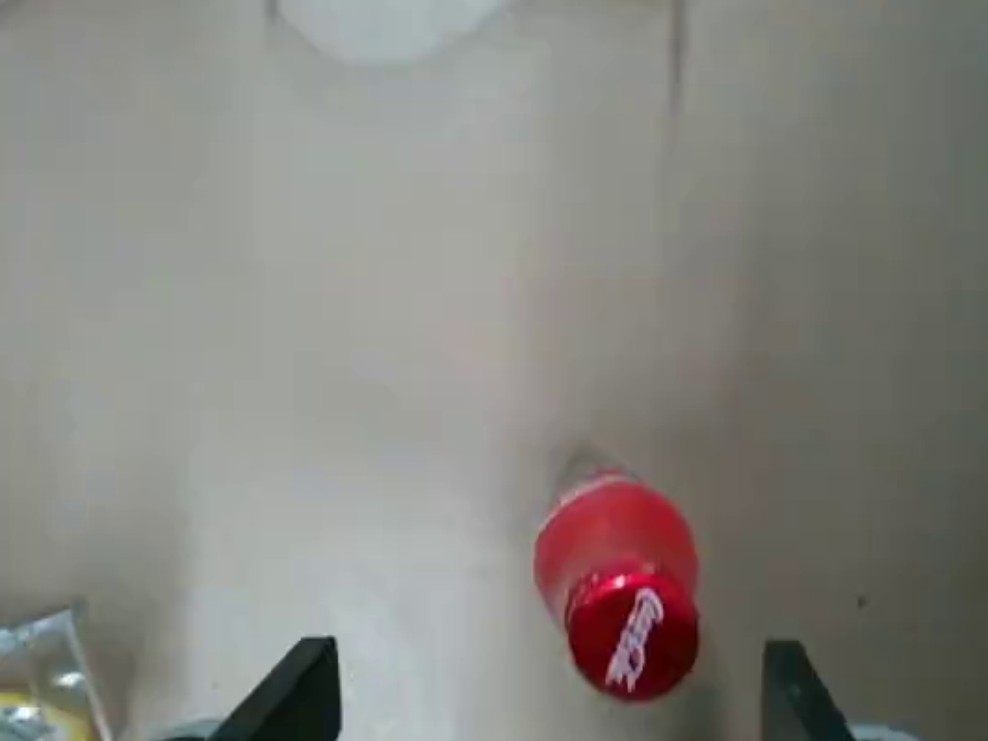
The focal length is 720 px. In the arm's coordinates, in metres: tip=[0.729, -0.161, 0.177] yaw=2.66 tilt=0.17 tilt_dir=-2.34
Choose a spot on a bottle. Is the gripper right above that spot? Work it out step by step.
Bottle: at (613, 550)
Spot straight below the gripper: (555, 654)
Gap right in the image ~ 0.013 m
Gap up in the image ~ 0.022 m
Image right, in the arm's axes = (cos(yaw), sin(yaw)) = (cos(2.66), sin(2.66)) = (-0.886, 0.463)
Image up, in the arm's axes = (-sin(yaw), cos(yaw)) = (-0.463, -0.886)
Move = gap right * image right + gap up * image up = 0.013 * (-0.886, 0.463) + 0.022 * (-0.463, -0.886) = (-0.022, -0.013) m
Goal = tip + move = (0.729, -0.161) + (-0.022, -0.013) = (0.707, -0.174) m
Length of the move = sqrt((-0.022)**2 + (-0.013)**2) = 0.026 m
Lined up (within 0.02 m)? 0.026 >= 0.02, so no
